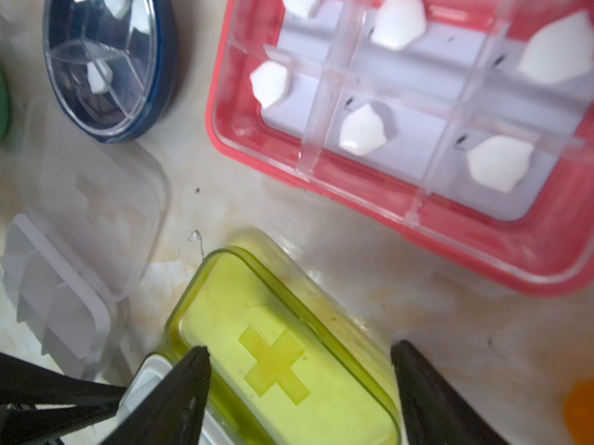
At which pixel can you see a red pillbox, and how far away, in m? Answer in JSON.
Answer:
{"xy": [443, 127], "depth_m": 0.076}

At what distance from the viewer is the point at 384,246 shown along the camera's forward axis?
0.095 metres

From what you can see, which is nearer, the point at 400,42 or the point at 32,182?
the point at 400,42

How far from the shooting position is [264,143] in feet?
0.297

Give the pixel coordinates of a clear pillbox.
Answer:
(76, 249)

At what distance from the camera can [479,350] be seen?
0.291 ft

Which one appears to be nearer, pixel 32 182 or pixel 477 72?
pixel 477 72

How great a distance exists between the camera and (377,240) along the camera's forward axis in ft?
0.312

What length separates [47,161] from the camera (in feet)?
0.542

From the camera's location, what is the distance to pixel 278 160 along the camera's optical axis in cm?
8.6

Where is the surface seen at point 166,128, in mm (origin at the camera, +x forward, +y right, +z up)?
(124, -61, 41)

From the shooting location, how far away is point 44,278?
16.0cm

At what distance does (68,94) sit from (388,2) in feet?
0.463

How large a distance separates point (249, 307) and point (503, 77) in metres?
0.119

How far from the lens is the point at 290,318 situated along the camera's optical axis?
0.115 meters

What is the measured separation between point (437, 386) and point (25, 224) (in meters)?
0.227

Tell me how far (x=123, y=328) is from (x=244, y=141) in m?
0.142

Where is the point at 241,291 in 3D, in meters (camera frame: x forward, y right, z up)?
(0.123, -0.026, -0.029)

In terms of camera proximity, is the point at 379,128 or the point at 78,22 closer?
the point at 379,128
